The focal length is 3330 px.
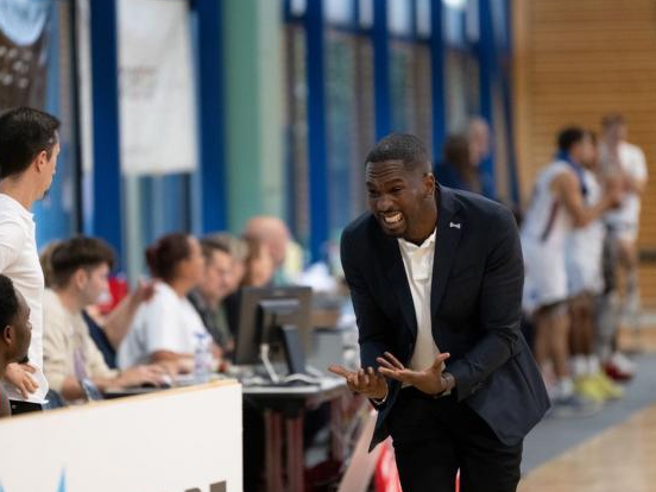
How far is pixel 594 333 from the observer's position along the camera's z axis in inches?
924

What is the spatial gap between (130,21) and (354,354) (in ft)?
17.8

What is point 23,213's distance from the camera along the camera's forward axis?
29.0 ft

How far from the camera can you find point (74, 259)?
40.7 feet

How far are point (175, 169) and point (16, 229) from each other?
39.7 feet

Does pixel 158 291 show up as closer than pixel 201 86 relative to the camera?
Yes

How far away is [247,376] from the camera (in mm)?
13467

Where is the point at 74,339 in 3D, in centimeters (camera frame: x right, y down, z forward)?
(-96, 35, 1265)

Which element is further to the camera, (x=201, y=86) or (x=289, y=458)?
(x=201, y=86)

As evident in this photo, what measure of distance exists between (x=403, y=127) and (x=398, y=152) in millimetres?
25229

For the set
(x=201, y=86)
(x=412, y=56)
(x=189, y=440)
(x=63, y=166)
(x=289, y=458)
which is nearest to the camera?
(x=189, y=440)

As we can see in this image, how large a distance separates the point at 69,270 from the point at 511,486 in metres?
4.45

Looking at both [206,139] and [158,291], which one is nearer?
[158,291]

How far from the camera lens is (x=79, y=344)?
42.0 feet

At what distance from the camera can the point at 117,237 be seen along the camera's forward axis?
18.7 m

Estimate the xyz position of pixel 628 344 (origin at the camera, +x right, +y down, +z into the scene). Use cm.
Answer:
(283, 92, 3145)

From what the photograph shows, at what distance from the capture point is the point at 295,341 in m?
13.3

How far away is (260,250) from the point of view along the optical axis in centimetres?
1759

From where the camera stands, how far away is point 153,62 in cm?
2044

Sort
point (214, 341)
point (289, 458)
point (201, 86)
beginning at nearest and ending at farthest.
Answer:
point (289, 458) → point (214, 341) → point (201, 86)

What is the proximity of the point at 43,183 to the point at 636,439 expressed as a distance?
10183mm

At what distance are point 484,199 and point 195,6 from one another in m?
13.8

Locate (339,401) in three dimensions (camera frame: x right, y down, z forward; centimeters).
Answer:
(5, 66, 1416)
